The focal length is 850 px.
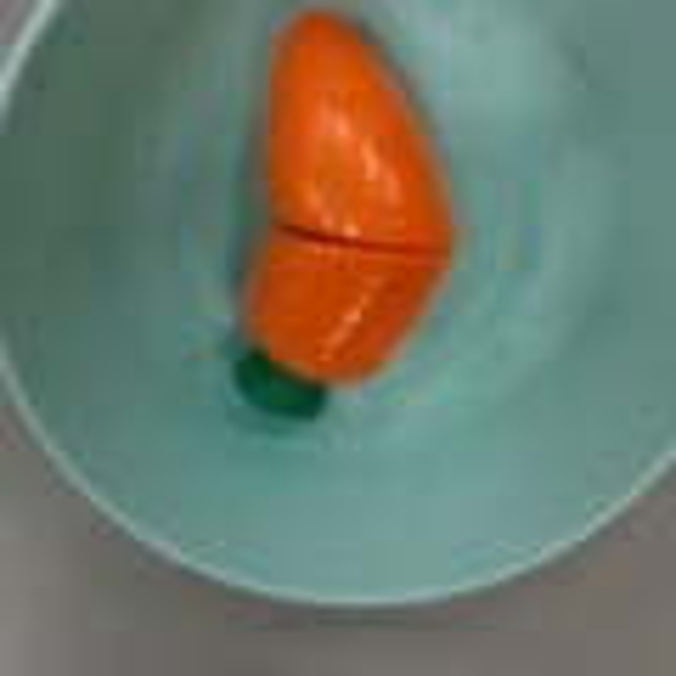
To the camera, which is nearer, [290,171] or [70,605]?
[290,171]

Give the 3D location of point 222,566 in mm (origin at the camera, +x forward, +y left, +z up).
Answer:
(157, 27, -38)

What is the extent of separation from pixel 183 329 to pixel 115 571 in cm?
6.9

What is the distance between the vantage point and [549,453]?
6.85 inches

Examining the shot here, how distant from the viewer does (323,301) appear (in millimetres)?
159

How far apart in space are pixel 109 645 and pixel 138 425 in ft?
0.274

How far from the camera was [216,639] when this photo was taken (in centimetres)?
22.2

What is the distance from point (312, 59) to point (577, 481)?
3.72 inches

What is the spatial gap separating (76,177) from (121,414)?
1.78 inches

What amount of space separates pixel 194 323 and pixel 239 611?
8.0 cm

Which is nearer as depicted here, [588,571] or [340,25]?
[340,25]

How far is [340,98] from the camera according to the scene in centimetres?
15.5

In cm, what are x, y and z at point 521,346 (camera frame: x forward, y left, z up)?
(18.8, -3.4, 0.3)

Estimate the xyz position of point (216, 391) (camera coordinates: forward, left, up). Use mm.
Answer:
(186, 33, -7)

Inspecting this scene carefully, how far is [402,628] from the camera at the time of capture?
0.224 meters

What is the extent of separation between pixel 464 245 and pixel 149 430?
7.9 centimetres

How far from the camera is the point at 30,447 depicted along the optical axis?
199mm

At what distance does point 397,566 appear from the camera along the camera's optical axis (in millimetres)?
167

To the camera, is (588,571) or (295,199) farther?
(588,571)

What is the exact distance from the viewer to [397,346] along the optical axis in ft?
0.555

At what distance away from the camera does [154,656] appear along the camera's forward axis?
222 mm
